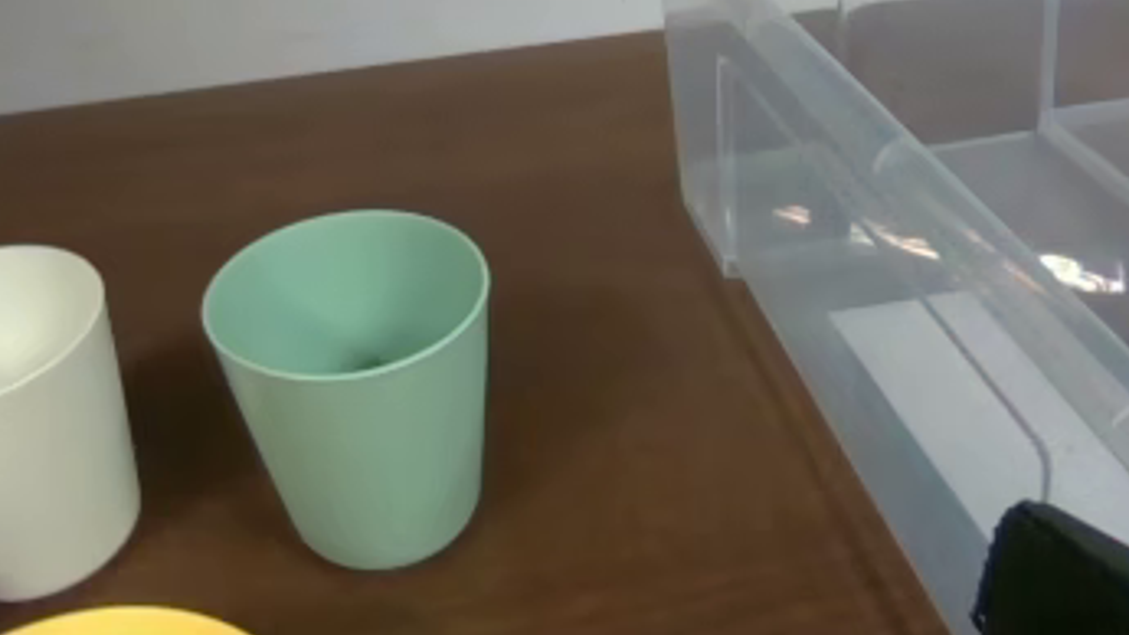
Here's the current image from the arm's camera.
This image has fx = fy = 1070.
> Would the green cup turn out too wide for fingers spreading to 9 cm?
Nope.
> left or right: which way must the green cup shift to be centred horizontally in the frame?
right
